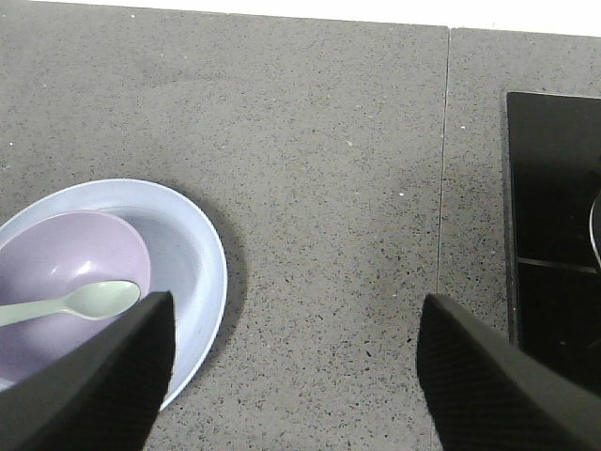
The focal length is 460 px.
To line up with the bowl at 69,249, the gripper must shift left.
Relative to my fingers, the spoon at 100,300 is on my left.
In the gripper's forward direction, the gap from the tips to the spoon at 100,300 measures 23 cm.
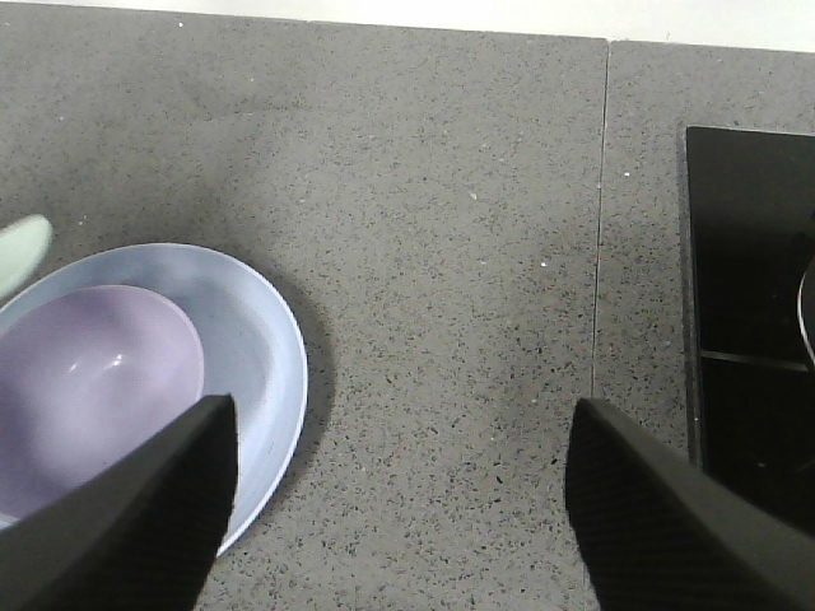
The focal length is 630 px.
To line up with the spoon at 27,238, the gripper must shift left.
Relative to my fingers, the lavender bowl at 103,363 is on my left.
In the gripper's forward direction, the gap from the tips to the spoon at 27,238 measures 35 cm.
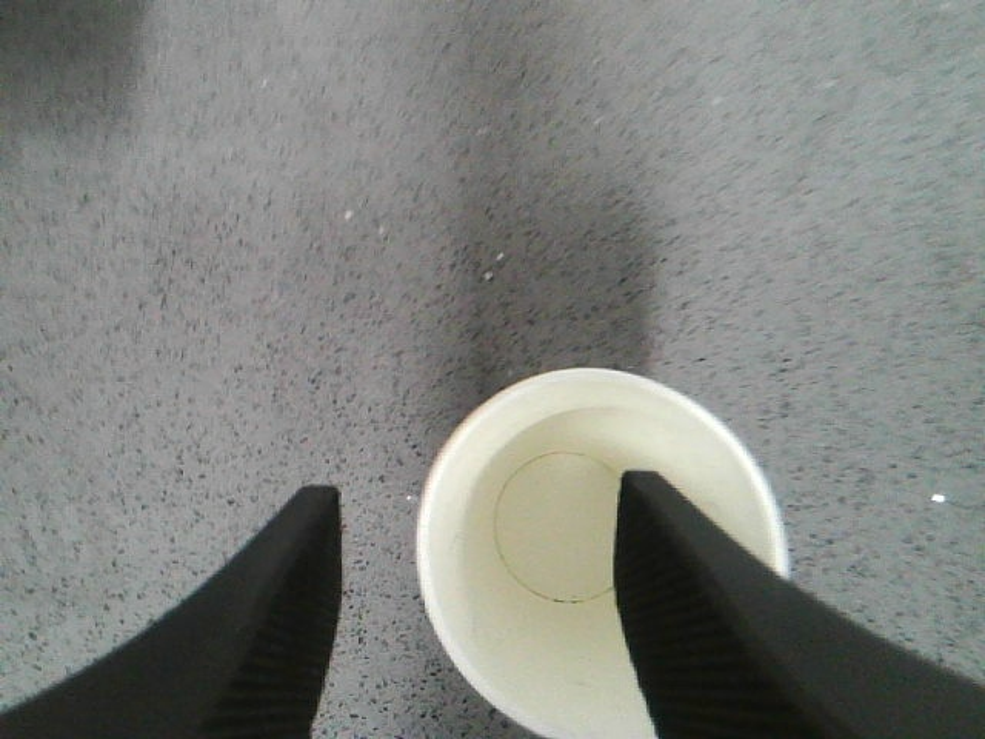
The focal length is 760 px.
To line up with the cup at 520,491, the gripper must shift right.
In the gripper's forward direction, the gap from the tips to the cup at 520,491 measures 16 cm.
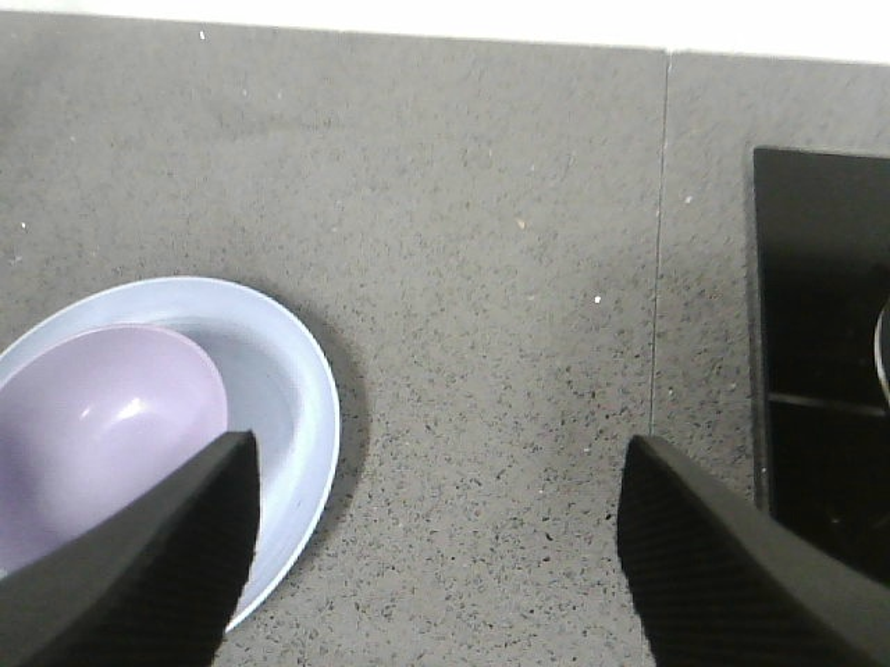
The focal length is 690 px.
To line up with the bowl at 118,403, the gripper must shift left.
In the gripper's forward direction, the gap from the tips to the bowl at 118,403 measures 26 cm.
